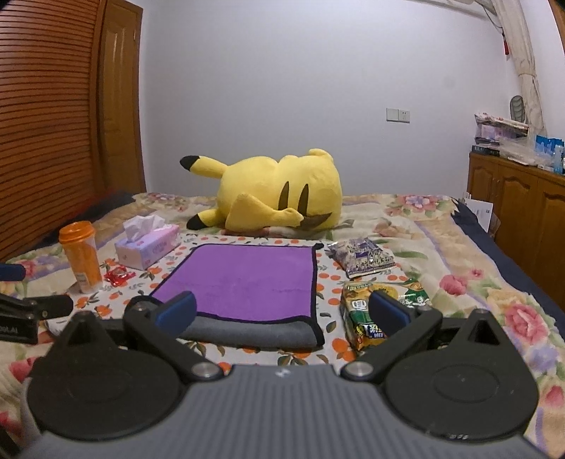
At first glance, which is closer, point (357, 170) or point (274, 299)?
point (274, 299)

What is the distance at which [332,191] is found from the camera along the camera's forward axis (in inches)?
28.73

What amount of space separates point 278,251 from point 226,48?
5.651ft

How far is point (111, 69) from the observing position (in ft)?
4.39

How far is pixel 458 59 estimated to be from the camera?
1.28 m

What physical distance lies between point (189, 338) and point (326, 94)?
170.7 cm

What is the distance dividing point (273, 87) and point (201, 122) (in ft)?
1.98

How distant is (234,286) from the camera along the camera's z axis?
473mm

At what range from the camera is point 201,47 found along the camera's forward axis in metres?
1.55

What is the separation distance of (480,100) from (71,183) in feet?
8.21

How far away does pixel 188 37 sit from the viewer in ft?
5.01

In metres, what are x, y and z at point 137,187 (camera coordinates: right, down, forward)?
(-1.204, -0.362, 1.894)

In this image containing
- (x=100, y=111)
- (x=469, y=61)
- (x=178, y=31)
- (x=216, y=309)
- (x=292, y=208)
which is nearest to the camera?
(x=216, y=309)

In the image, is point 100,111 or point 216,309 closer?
point 216,309

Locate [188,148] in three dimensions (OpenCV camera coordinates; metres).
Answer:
(-0.743, -0.645, 1.865)

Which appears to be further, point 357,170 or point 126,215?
point 357,170

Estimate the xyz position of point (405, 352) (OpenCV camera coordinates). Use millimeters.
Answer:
(34, 34, 62)

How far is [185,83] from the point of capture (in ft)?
5.50

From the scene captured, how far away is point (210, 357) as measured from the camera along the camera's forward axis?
307 millimetres

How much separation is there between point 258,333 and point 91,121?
3.628 feet

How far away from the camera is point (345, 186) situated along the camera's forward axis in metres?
1.80

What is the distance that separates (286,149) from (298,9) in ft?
3.60

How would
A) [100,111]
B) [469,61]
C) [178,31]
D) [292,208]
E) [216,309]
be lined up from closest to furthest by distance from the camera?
[216,309] < [292,208] < [100,111] < [469,61] < [178,31]
